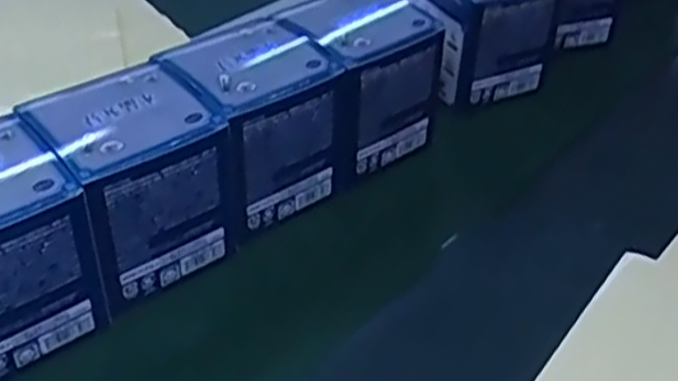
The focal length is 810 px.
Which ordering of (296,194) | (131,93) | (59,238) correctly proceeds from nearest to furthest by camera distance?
(59,238), (131,93), (296,194)

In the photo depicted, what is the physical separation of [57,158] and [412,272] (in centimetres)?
29.3

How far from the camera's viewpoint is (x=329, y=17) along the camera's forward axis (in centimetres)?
49.2

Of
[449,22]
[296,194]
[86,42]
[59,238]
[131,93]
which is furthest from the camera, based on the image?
[86,42]

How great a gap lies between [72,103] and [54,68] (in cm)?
21.3

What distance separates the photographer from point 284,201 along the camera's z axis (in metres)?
0.476

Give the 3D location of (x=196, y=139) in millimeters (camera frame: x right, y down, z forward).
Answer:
(-71, -25, 400)

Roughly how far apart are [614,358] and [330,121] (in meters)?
0.206

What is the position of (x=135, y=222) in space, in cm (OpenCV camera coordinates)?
(-10.1, 1.6, 40.0)

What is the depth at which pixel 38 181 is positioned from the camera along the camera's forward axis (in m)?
0.362

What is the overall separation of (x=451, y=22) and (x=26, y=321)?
328mm

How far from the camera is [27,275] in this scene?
0.365 m

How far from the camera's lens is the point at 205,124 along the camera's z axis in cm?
40.4

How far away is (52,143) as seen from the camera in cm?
38.4

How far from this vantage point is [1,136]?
38.5 cm

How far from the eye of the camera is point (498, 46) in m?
0.559

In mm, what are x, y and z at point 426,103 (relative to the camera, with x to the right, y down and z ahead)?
(57, -56, 521)

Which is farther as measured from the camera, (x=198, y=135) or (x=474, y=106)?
(x=474, y=106)

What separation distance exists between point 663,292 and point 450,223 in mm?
206

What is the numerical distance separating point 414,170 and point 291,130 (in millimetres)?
138

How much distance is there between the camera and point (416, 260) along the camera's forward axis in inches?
23.32

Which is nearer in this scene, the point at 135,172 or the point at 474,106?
the point at 135,172
